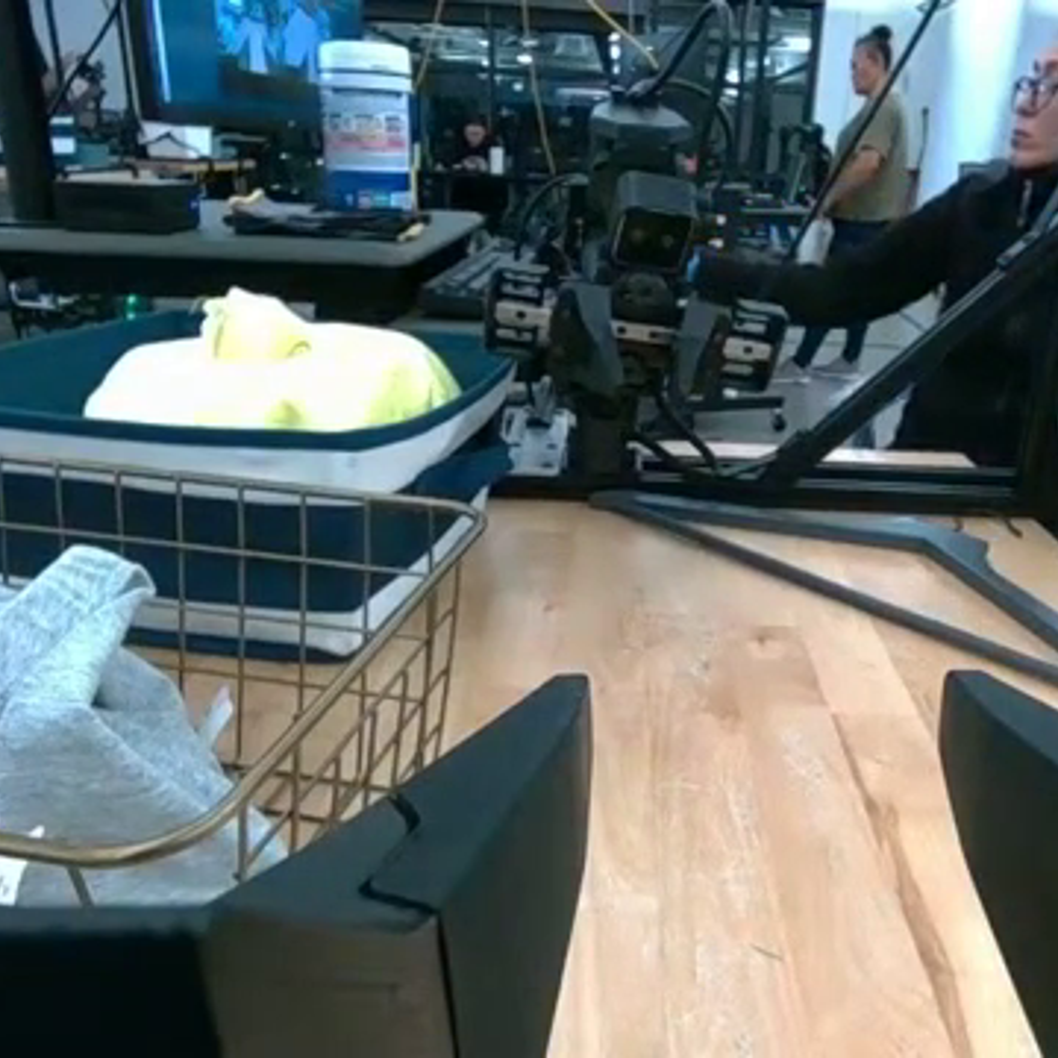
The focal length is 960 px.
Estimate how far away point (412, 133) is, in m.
1.17
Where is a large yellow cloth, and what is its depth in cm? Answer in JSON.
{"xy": [274, 371], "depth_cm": 48.1}
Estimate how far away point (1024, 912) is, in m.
0.09
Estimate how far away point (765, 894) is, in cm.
36.3
